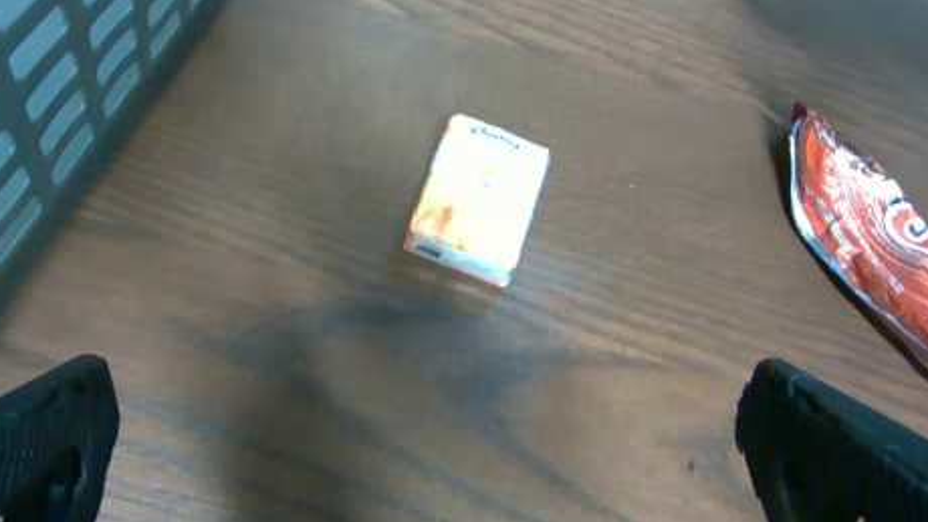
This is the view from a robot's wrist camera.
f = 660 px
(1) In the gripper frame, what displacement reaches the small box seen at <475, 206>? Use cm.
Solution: The hand-frame displacement from the fingertips to the small box seen at <475, 206> is 2.3 centimetres to the right, 8.1 centimetres down and 19.7 centimetres forward.
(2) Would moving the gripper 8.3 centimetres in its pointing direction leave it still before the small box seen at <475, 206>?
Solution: yes
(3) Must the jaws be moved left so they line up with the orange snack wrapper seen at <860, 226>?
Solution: no
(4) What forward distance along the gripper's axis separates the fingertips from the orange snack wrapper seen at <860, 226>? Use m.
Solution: The orange snack wrapper seen at <860, 226> is 0.221 metres ahead.
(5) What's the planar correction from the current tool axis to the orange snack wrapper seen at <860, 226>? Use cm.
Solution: The sideways and vertical offset from the gripper's axis to the orange snack wrapper seen at <860, 226> is 22.8 centimetres to the right and 10.7 centimetres down.
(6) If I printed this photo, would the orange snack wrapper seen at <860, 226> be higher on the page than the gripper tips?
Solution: Yes.
